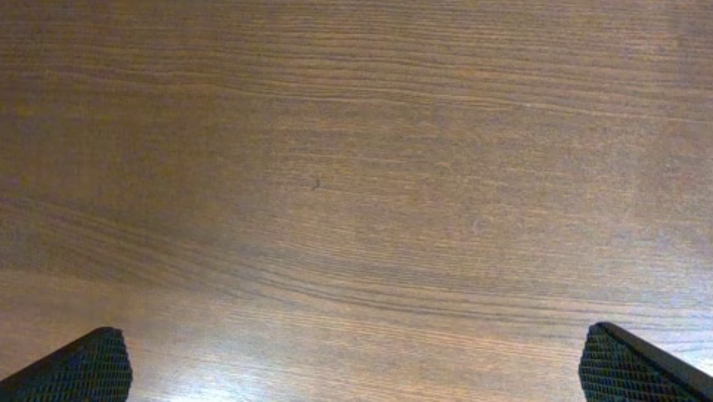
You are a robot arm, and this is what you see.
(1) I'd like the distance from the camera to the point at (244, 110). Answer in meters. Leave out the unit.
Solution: 0.393
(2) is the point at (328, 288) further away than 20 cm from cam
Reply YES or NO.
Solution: YES
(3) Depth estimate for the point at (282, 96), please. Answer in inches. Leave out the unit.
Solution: 15.2
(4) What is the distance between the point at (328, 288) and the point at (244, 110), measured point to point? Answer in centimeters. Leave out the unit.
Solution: 16.2
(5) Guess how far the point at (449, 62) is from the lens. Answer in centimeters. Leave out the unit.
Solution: 36.3
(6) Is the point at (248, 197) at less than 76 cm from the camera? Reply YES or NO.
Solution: YES
